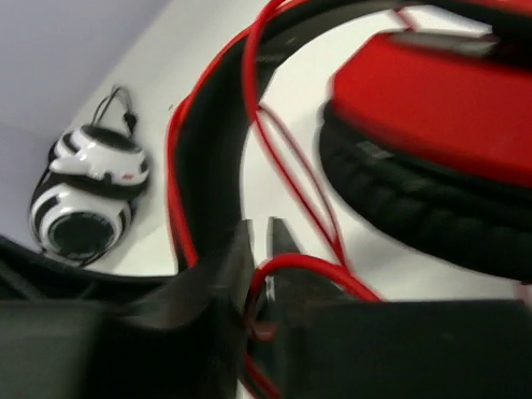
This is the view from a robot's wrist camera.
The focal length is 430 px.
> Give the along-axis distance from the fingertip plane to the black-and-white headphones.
7.1 in
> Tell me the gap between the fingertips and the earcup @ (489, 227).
3.4 in
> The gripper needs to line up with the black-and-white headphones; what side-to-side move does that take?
7.0 in left
